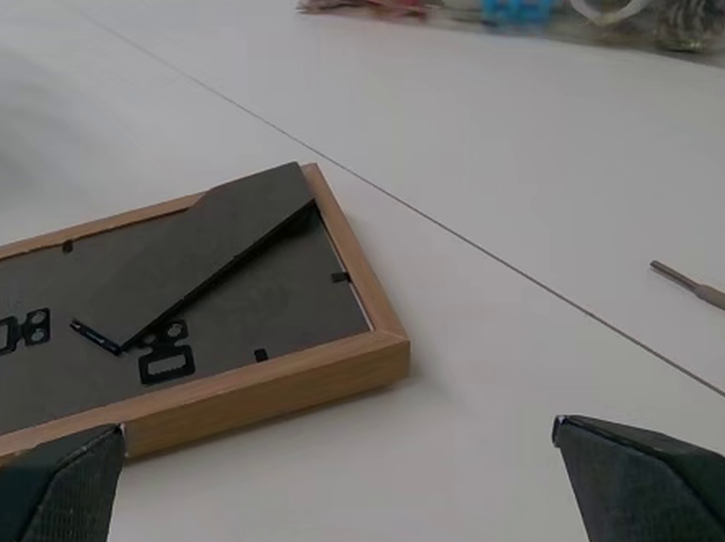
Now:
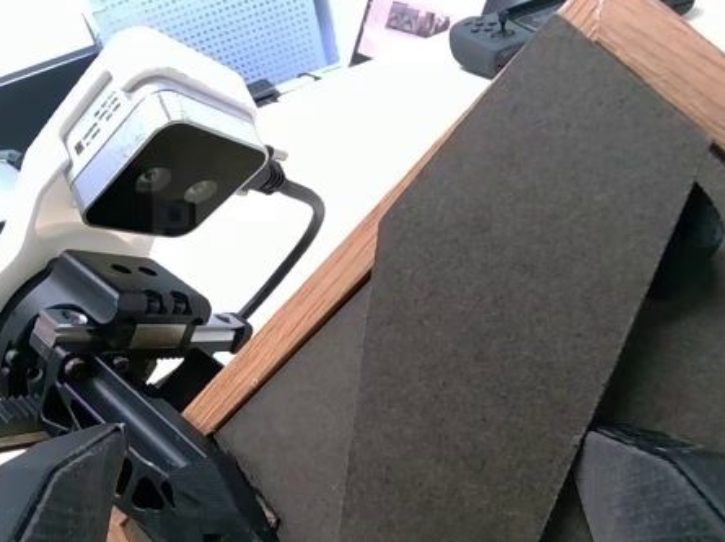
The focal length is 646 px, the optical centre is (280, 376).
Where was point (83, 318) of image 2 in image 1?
out of view
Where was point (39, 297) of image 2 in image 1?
out of view
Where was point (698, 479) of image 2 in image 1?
on the gripper
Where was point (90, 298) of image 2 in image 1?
out of view
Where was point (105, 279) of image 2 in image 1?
out of view
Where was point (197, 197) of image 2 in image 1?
out of view
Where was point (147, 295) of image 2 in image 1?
out of view
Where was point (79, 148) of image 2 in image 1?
out of view
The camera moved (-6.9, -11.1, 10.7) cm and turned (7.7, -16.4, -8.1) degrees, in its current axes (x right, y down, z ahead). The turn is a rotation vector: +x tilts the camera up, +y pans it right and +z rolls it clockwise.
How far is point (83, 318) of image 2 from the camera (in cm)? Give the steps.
Match in image 1: out of view, so can't triangulate
Depth by eye ≈ 16.1 cm
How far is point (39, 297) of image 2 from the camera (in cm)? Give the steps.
Match in image 1: out of view, so can't triangulate
Depth by eye ≈ 16.7 cm
